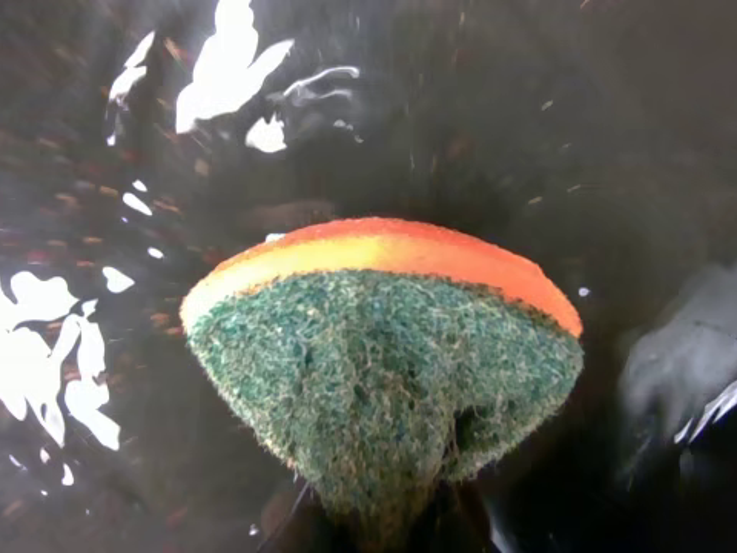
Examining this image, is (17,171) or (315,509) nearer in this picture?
(315,509)

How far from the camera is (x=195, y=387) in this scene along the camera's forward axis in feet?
0.33

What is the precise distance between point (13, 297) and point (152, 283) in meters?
0.03

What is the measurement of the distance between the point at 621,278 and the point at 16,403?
0.12m

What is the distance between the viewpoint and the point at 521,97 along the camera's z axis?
9.2cm

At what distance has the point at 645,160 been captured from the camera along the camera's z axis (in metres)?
0.09

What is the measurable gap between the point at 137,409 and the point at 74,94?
0.06 metres

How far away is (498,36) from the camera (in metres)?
0.09

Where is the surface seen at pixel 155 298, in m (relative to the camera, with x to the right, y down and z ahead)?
(-0.041, 0.004, 0.098)

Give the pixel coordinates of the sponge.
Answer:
(384,369)

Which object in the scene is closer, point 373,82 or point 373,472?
point 373,472

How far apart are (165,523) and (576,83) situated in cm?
12.3

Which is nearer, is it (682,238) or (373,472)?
(373,472)

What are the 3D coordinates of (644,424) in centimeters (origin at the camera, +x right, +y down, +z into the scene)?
(5.9, 3.2, 10.4)

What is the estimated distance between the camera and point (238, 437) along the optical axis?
0.10 m

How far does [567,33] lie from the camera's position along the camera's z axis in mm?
90

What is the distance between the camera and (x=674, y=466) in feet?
0.34

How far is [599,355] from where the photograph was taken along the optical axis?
0.332ft
